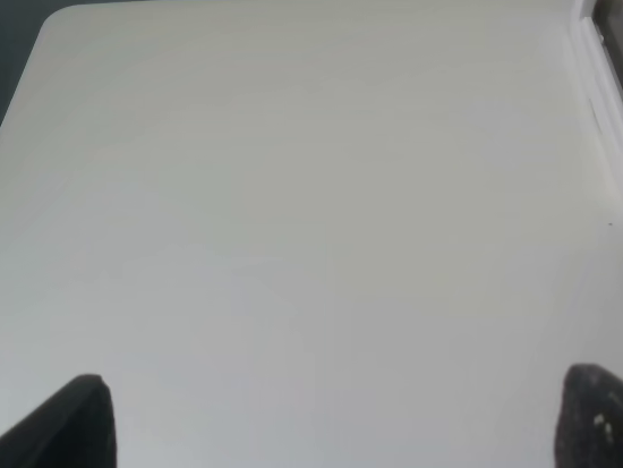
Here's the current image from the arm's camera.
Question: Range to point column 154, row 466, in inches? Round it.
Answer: roughly 15 inches

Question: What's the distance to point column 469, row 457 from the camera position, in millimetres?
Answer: roughly 376 millimetres

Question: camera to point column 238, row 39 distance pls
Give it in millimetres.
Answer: roughly 616 millimetres

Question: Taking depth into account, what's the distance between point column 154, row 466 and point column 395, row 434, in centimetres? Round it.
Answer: roughly 13 centimetres

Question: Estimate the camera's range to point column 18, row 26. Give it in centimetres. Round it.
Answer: roughly 89 centimetres

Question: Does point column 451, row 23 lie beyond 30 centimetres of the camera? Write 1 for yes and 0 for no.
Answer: 1

